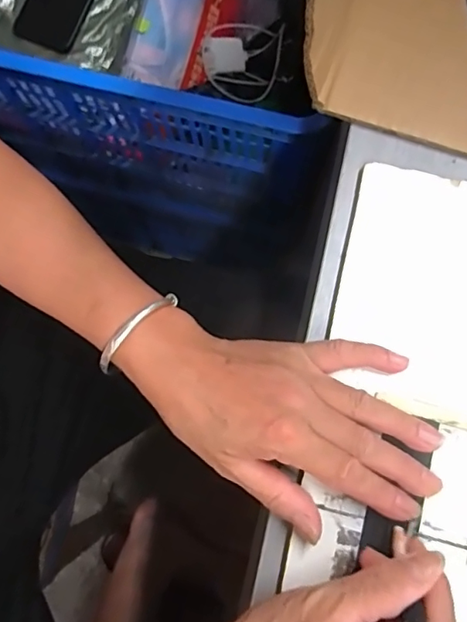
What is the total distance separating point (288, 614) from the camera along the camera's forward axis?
252 mm

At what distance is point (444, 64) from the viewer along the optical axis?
16.74 inches

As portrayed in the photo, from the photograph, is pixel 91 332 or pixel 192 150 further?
pixel 192 150

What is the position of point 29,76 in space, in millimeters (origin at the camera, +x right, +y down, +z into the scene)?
(-211, -244, 550)

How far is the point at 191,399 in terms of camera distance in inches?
11.90

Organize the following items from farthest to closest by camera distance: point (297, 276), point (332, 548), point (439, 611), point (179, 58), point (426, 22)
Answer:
point (297, 276) > point (179, 58) > point (426, 22) > point (332, 548) > point (439, 611)

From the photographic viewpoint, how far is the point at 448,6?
40.3 centimetres

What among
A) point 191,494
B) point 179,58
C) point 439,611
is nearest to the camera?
point 439,611

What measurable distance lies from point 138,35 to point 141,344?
1.881 ft

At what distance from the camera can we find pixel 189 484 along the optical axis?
3.291 feet

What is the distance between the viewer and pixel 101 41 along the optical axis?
0.683 m

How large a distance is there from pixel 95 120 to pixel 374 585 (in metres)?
0.585

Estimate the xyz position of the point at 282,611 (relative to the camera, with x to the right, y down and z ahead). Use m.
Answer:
(0.023, 0.142, 0.255)

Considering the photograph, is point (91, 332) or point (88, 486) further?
point (88, 486)

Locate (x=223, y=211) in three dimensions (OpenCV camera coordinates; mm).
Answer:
(-16, -152, 809)

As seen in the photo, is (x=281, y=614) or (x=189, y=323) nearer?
(x=281, y=614)

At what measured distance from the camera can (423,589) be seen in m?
0.247

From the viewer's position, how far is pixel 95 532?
33.39 inches

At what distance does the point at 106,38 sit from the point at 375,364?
58.9 cm

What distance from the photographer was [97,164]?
30.17 inches

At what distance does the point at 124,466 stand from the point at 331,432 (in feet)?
2.627

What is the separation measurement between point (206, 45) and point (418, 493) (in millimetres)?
654

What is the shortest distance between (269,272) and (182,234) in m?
0.153
